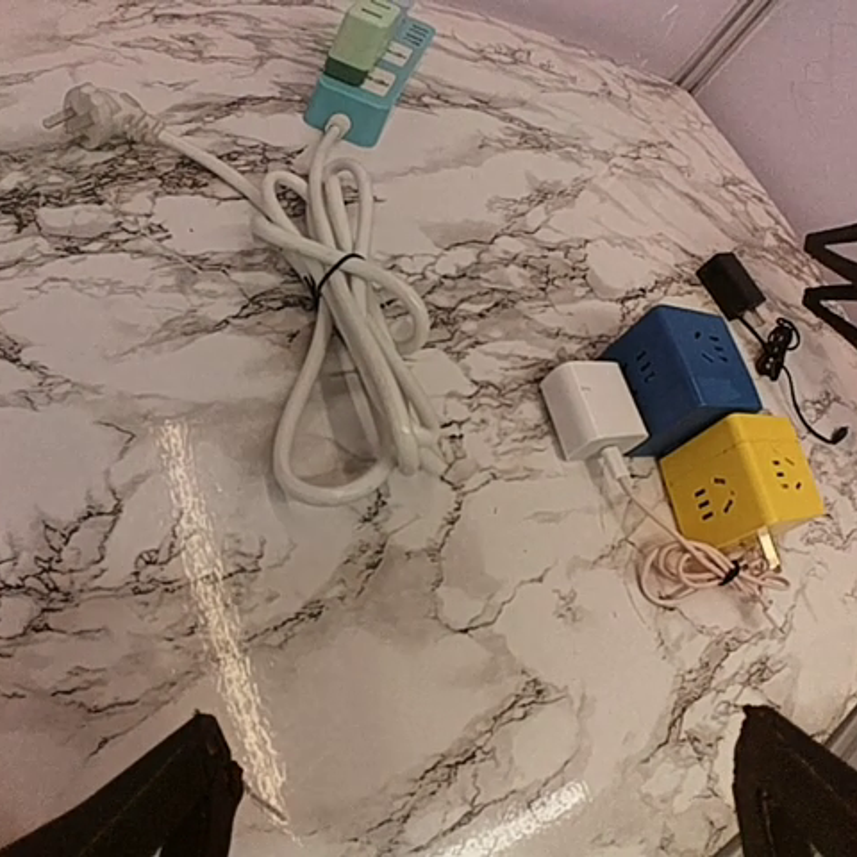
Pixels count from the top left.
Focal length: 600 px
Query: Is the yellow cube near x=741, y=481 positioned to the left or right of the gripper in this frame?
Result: right
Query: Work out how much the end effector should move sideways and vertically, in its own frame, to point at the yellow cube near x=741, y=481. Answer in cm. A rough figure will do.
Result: right: 12, then down: 4
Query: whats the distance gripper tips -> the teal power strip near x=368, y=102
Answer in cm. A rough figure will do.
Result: 34
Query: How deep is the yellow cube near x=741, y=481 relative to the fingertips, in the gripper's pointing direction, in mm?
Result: 175
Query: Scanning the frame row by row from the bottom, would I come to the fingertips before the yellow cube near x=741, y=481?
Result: yes
